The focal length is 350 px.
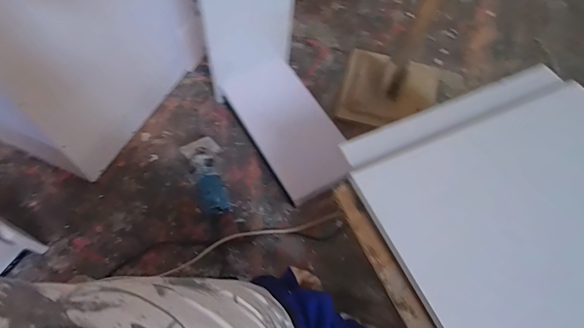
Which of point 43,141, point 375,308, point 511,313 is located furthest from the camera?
point 43,141

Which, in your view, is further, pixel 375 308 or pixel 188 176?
pixel 188 176

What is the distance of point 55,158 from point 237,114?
0.543 meters

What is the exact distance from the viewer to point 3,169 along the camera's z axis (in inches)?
40.15

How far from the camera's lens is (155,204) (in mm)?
1004

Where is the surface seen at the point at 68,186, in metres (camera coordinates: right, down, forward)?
(-0.658, 0.066, 1.020)

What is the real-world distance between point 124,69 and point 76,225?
1.595ft

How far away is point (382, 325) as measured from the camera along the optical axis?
85.1 centimetres

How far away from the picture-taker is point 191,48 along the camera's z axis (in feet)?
3.931

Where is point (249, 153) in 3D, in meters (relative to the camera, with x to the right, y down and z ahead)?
(-0.132, -0.033, 1.083)

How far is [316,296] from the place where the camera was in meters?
0.559

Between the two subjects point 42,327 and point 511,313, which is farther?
point 511,313

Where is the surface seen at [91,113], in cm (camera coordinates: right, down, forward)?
(-60.8, -15.5, 105.3)

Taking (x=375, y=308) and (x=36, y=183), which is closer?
(x=375, y=308)

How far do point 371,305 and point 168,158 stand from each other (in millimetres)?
721

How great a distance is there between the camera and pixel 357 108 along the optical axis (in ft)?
3.814

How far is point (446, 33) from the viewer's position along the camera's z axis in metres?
1.381

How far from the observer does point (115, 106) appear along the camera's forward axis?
1.095 meters

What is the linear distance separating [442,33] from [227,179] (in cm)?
103.6

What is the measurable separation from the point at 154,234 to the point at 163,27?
0.644 meters

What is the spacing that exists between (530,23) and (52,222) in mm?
1870

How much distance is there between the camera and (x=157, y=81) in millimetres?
1162

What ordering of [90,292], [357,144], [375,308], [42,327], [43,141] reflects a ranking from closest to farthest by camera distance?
[42,327]
[90,292]
[357,144]
[375,308]
[43,141]
